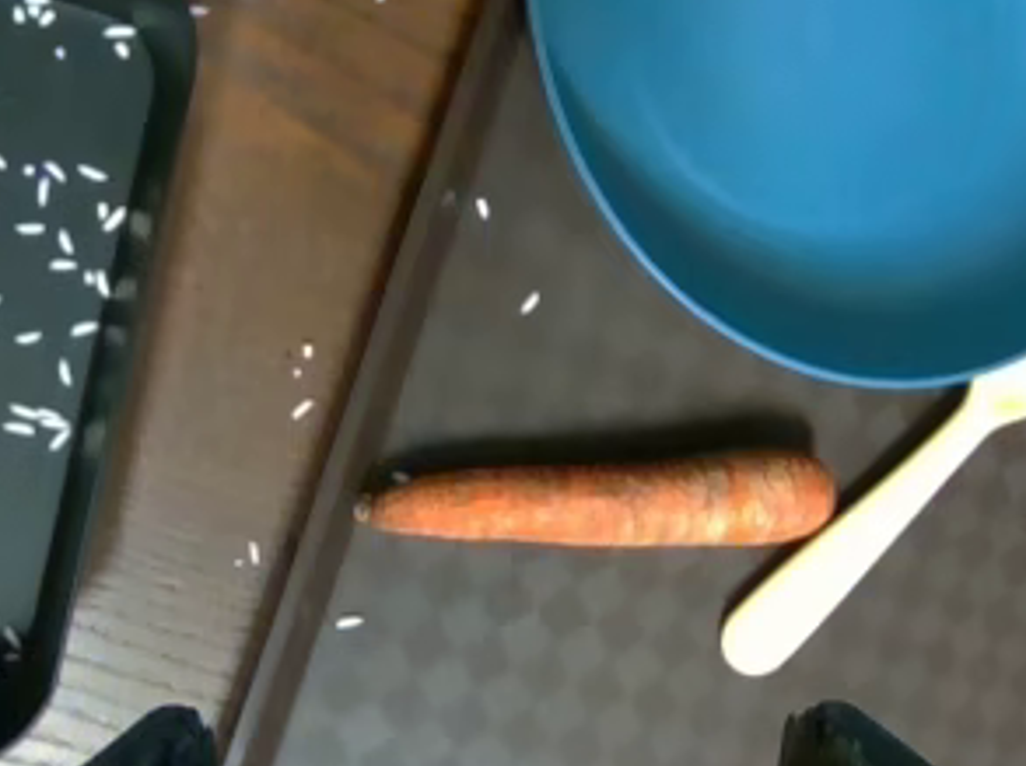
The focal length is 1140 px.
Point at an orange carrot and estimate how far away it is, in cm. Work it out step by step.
Position in the image: (744, 498)
Edges: (358, 509), (834, 496)
Size in the image = √((834 - 358)² + (509 - 496)²) = 476 px
Real size ≈ 13.3 cm
Depth = focal length · real size / size in the image = 1140 · 13.3 / 476 = 31.9 cm
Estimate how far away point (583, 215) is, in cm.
31.4
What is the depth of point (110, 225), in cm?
28.1
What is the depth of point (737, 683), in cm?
33.5
